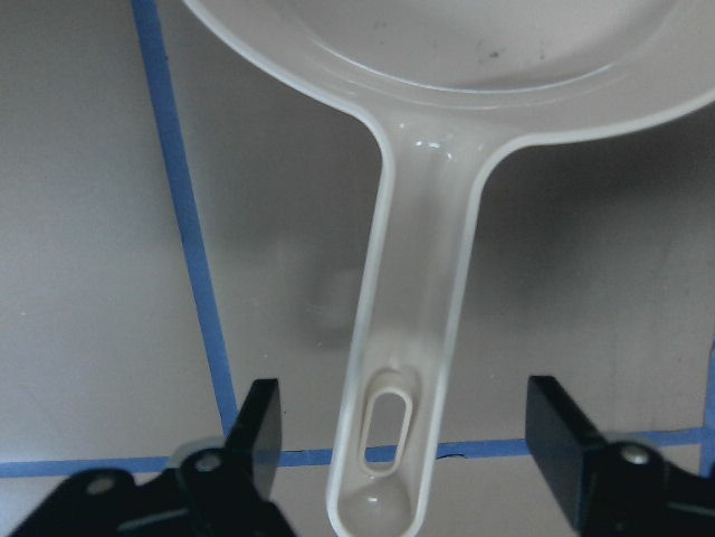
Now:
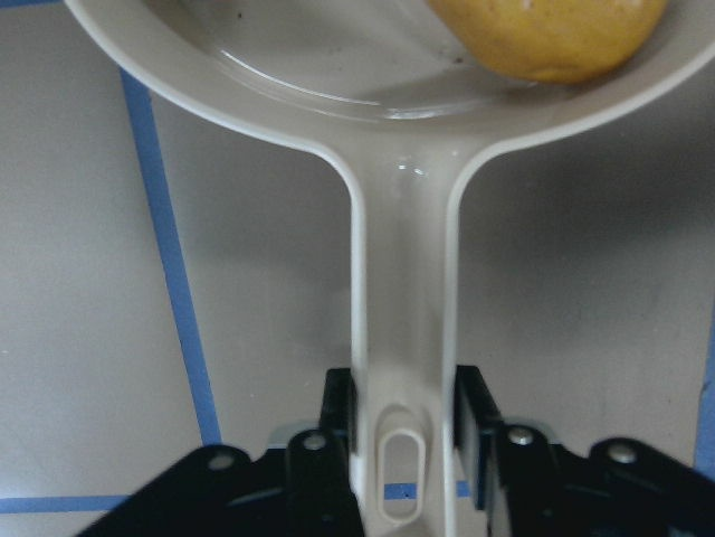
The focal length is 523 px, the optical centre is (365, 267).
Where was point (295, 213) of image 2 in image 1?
[309, 171]
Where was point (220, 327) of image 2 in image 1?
[235, 287]
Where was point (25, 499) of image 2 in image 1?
[42, 463]
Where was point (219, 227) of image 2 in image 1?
[234, 187]
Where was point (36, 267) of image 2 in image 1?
[53, 229]
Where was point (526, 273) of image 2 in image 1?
[538, 231]
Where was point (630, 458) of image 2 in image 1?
on the gripper
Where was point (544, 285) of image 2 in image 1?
[555, 243]
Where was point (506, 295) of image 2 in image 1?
[518, 253]
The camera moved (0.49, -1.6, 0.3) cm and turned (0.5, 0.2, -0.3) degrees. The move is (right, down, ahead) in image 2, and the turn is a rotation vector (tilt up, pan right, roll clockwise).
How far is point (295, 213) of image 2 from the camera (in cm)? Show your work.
Same point in image 1: (309, 171)
Lens distortion: small
Corrected for the turn = (309, 171) rotated by (-0.5, -0.2, 0.3) degrees = (308, 175)
Shift in y = 175 − 213 = -38 px
Pixels from centre = 175 − 267 = -92 px
Depth = (focal length × move down − pixels from centre × move ahead) ÷ shift = (523 × (-1.6) − (-92) × 0.3) ÷ (-38) = (-836.8 − (-27.6)) ÷ (-38) = -809.2 ÷ (-38) = 21.3 cm
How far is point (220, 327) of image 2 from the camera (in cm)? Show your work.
Same point in image 1: (235, 287)
Lens distortion: small
Corrected for the turn = (235, 287) rotated by (-0.5, -0.2, 0.3) degrees = (233, 291)
Shift in y = 291 − 327 = -36 px
Pixels from centre = 291 − 267 = 24 px
Depth = (focal length × move down − pixels from centre × move ahead) ÷ shift = (523 × (-1.6) − 24 × 0.3) ÷ (-36) = (-836.8 − 7.2) ÷ (-36) = -844 ÷ (-36) = 23.4 cm
